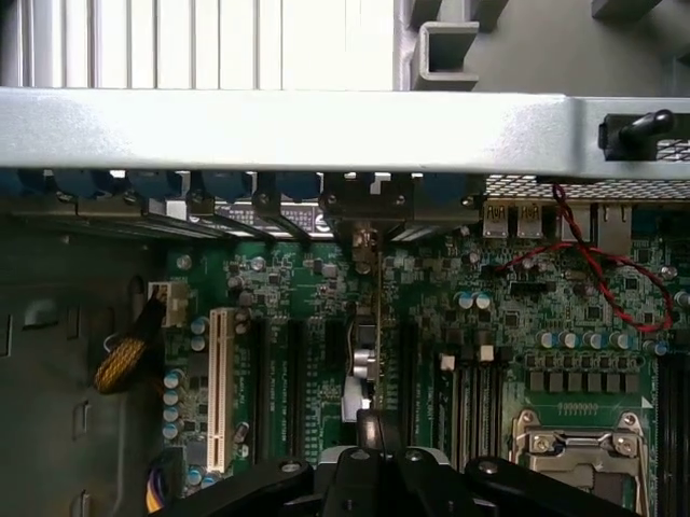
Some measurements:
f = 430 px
The distance from the camera to the point at (229, 448) is 9.0 inches.
Out of the point at (299, 383) and the point at (133, 145), the one further from the camera is the point at (299, 383).
From where the picture was taken, the point at (388, 37) is about 10.0 inches away.
As far as I can tell, the point at (142, 150) is 3.4 inches from the camera.
